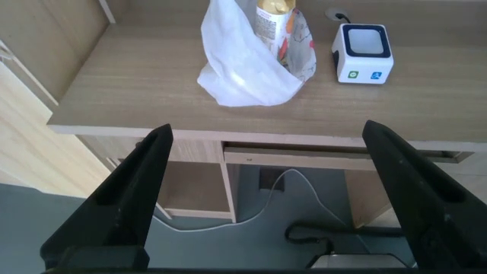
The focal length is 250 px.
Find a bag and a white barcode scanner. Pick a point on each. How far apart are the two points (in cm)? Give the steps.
Bag: pixel (244, 77), depth ≈ 42.4 cm
White barcode scanner: pixel (361, 48), depth ≈ 47.3 cm
Gap across the image ≈ 23.1 cm
Depth gap = 47.3 - 42.4 = 4.9 cm
Total distance = √(gap across the image² + depth gap²) = √(23.1² + 4.9²) = 23.6 cm
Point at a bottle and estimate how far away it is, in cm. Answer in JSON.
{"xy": [275, 18], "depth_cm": 43.2}
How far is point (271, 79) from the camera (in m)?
0.41
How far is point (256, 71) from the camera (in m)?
0.42
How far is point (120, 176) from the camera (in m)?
0.09
